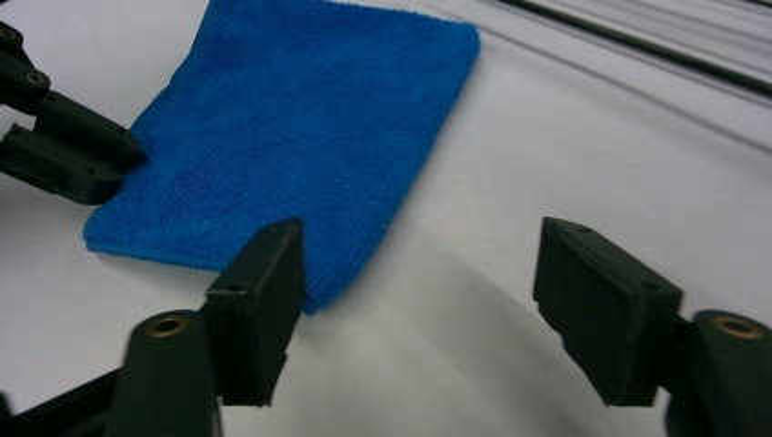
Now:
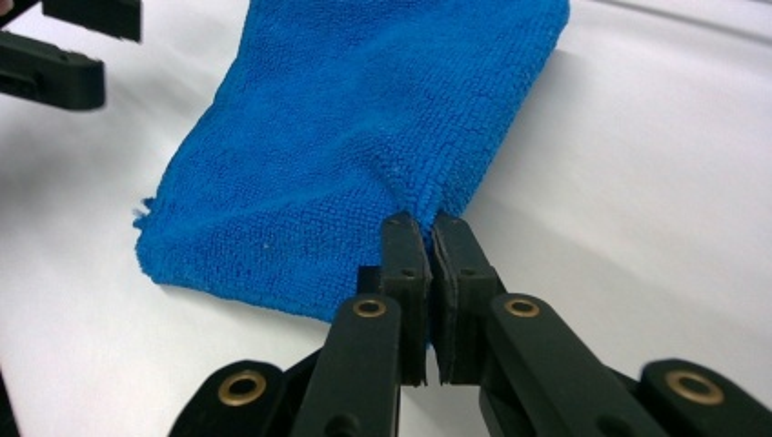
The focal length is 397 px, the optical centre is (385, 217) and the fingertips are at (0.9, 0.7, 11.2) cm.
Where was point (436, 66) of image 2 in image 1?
[374, 103]
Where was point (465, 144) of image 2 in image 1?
[396, 169]
